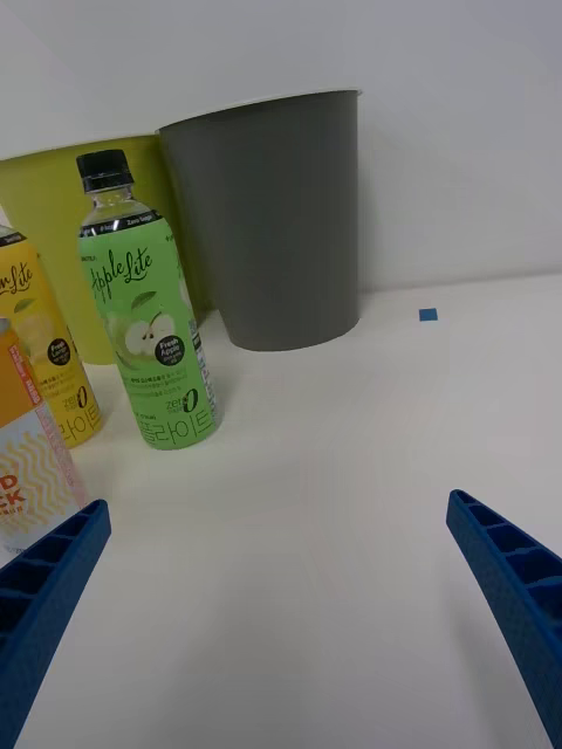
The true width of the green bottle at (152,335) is 60 mm.
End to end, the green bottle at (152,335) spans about 204 mm.
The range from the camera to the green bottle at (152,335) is 306 mm.
